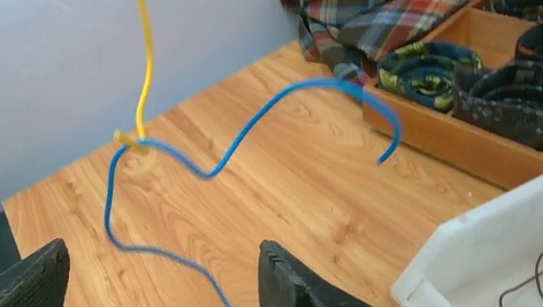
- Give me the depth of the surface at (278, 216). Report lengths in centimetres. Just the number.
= 50.2
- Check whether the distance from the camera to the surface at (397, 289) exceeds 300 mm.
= Yes.
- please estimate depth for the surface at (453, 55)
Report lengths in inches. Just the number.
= 21.4
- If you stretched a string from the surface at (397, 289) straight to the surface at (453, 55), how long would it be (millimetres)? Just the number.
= 268
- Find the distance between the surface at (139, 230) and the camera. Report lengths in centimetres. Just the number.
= 51.4
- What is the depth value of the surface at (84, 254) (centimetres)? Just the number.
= 50.1
